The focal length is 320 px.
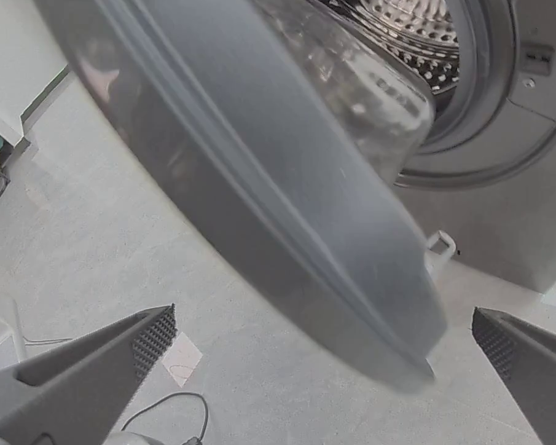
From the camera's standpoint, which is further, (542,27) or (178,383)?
(178,383)

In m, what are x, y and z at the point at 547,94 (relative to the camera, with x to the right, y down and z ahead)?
(0.183, -0.079, 0.159)

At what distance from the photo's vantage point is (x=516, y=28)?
0.137 meters

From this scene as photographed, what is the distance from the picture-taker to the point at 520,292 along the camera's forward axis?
0.468m

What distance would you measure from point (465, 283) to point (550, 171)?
14.28 inches

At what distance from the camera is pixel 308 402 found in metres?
0.568

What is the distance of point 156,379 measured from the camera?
736mm

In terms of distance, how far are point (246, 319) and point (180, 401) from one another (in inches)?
9.61

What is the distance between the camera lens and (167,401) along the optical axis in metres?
0.698

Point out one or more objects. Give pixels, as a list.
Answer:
- cable (206, 417)

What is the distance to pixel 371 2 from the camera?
469 mm

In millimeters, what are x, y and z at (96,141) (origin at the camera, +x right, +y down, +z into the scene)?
(-973, -388, 1559)

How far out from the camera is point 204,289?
79.6cm

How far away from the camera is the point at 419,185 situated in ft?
1.252

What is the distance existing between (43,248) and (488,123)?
64.29 inches

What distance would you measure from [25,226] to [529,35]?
2037 millimetres

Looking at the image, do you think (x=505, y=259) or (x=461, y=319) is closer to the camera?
(x=505, y=259)
